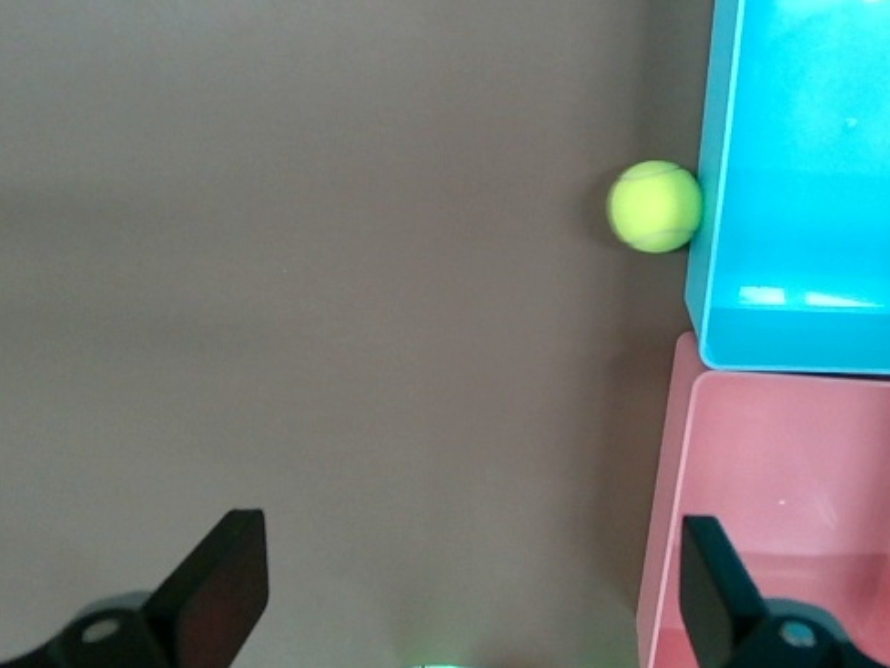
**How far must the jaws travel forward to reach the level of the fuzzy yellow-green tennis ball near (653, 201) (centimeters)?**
34.2cm

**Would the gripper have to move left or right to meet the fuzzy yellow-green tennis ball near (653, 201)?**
right

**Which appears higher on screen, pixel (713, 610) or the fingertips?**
the fingertips

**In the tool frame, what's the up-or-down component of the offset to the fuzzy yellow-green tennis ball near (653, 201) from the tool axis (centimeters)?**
up by 7.1cm

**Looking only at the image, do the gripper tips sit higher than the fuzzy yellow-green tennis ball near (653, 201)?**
no

